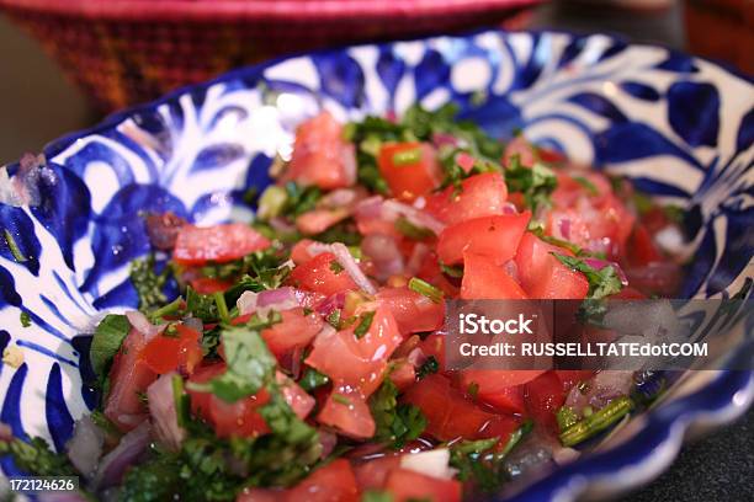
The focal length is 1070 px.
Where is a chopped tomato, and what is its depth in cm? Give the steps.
Pixel: (455, 412)
Opposite edges: (407, 390), (509, 437)
Size in the image = sqrt((509 - 407)^2 + (437 - 390)^2) = 112 px
Physical size ≈ 2.3 cm
Distance from the camera = focal length * physical size / size in the image = 1070 * 2.3 / 112 = 22.0 cm
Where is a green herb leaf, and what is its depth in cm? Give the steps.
Pixel: (594, 277)
Opposite edges: (553, 252), (619, 290)
Size in the image = sqrt((619 - 553)^2 + (290 - 252)^2) = 76 px
Physical size ≈ 1.7 cm
Distance from the camera = focal length * physical size / size in the image = 1070 * 1.7 / 76 = 23.9 cm
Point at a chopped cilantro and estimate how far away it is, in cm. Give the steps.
Pixel: (394, 417)
Opposite edges: (378, 389), (408, 441)
Size in the image = sqrt((408 - 378)^2 + (441 - 389)^2) = 60 px
Physical size ≈ 1.2 cm
Distance from the camera = focal length * physical size / size in the image = 1070 * 1.2 / 60 = 21.4 cm
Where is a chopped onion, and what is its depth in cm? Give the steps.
Pixel: (165, 412)
Opposite edges: (158, 378), (171, 450)
Size in the image = sqrt((171 - 158)^2 + (450 - 378)^2) = 73 px
Physical size ≈ 1.4 cm
Distance from the camera = focal length * physical size / size in the image = 1070 * 1.4 / 73 = 20.5 cm
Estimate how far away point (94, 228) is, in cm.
25.2
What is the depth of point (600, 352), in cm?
23.0
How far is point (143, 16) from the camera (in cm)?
30.7
